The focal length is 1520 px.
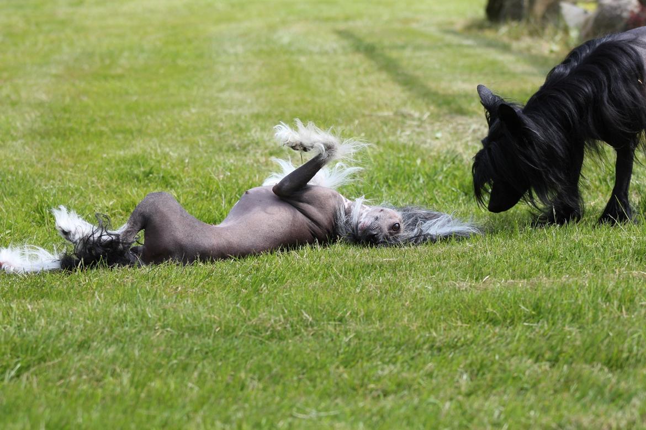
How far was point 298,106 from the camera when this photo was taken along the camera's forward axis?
19172 mm

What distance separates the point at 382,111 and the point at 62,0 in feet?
115

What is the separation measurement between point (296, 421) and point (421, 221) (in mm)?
5040

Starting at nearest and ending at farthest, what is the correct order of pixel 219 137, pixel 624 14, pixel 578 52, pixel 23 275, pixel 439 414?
pixel 439 414 < pixel 23 275 < pixel 578 52 < pixel 219 137 < pixel 624 14

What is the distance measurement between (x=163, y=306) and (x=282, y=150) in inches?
303

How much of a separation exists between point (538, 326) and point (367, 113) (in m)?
12.2

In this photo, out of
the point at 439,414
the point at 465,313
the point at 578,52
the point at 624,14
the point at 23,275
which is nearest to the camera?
the point at 439,414

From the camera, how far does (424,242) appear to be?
9609mm

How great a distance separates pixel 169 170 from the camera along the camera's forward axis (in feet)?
41.6

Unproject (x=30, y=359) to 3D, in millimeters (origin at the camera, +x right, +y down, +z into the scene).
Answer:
(-1123, 556, 5809)

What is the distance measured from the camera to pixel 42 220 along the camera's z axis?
1054 centimetres

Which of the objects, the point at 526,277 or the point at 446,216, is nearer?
the point at 526,277

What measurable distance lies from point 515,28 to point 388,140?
64.0 ft

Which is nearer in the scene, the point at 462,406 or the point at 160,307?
the point at 462,406

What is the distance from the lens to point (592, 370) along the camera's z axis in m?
5.61

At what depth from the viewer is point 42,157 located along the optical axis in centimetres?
1372

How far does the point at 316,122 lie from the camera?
16.8 m

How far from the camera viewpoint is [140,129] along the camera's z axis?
1648cm

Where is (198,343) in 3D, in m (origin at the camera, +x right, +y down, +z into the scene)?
(-0.50, 0.52, 6.13)

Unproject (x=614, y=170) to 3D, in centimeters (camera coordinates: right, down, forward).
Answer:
(235, -36, 1218)

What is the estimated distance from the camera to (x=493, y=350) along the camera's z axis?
599cm

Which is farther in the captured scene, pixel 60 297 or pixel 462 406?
pixel 60 297

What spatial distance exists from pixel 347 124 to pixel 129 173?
15.6 ft
